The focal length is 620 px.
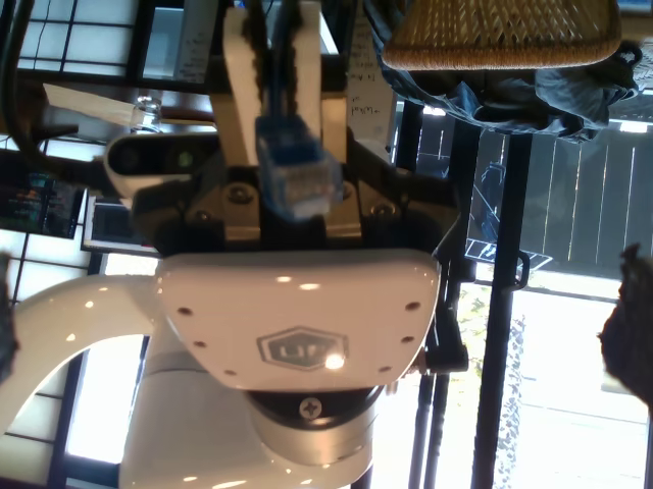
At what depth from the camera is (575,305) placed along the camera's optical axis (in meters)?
3.30

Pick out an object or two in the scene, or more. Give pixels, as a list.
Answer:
- plug (297,168)

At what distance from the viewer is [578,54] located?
127.9cm

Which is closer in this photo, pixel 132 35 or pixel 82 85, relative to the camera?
pixel 82 85

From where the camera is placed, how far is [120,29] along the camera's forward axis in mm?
2606

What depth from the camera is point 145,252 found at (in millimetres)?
2292

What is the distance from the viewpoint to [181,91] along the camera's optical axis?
1761 mm

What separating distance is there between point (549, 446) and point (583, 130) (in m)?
1.94

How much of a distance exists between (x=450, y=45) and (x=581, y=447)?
8.554 ft

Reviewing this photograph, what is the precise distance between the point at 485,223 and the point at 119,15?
179.8 centimetres

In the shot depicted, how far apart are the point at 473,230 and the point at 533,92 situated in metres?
0.98

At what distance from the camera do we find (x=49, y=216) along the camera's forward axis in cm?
245.8

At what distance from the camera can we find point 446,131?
2.90 m

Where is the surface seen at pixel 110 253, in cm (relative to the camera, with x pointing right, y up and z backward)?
(-80.5, -1.7, -235.7)

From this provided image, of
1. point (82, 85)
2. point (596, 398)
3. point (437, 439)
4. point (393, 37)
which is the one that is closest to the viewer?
point (393, 37)

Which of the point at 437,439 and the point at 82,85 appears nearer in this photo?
the point at 82,85

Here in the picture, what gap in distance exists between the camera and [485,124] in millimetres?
1979

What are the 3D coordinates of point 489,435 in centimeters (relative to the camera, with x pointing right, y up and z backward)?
(57.9, -65.5, -218.9)
